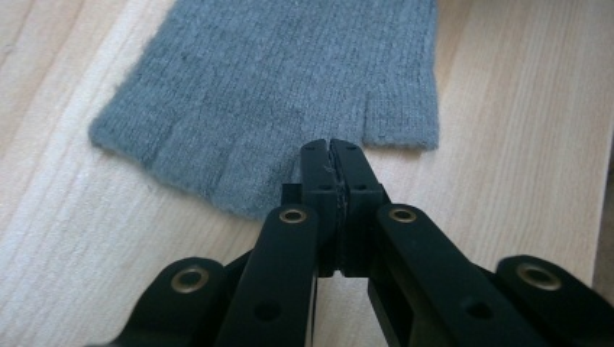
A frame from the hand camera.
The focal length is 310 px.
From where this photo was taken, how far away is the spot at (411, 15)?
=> Along the camera's viewing axis, the spot at (411, 15) is 0.129 m out.
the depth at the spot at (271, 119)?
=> The camera is separated from the spot at (271, 119) by 0.110 m.
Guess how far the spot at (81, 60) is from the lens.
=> The range from the camera to the spot at (81, 60) is 0.111 m.
